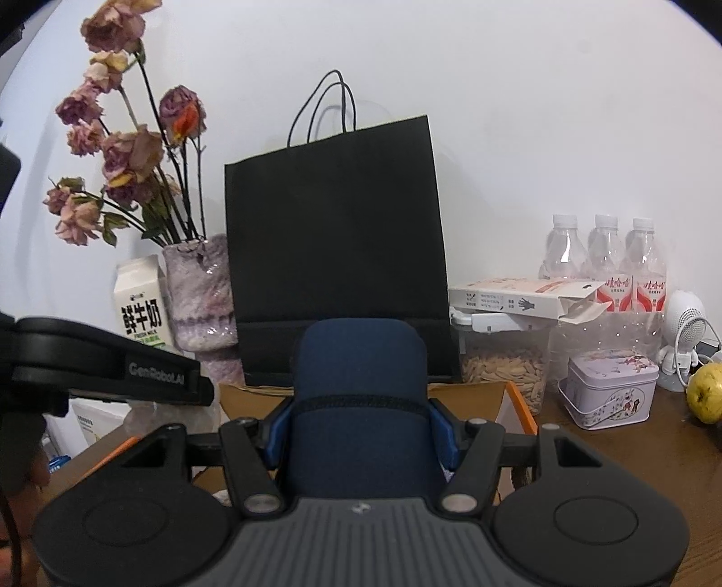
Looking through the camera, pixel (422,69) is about thirty-six centimetres away.
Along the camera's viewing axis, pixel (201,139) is forty-seven centimetres out.
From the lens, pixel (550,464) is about six centimetres away.
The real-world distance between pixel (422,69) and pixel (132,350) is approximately forty-seven centimetres.
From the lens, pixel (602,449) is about twenty-six centimetres away.
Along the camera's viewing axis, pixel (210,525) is five centimetres out.
